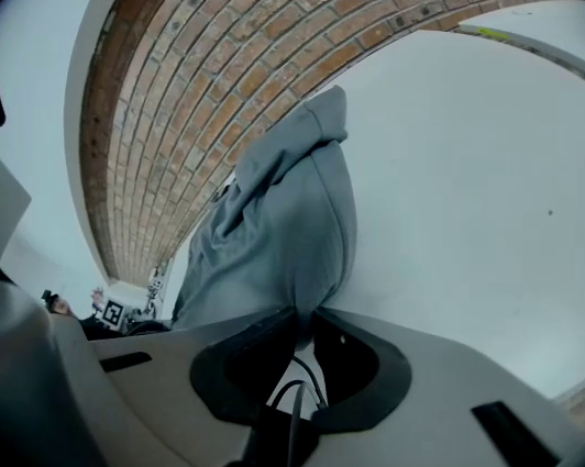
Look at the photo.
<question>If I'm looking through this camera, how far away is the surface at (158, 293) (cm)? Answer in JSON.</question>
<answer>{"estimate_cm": 105.3}</answer>
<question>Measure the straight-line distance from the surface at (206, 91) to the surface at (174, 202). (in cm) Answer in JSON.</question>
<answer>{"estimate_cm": 56.5}</answer>
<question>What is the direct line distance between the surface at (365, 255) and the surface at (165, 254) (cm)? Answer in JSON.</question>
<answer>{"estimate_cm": 150.4}</answer>
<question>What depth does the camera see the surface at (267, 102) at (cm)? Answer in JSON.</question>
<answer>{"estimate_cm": 43.5}</answer>
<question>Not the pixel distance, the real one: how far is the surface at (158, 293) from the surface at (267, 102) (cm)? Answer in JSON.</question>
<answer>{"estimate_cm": 142.3}</answer>
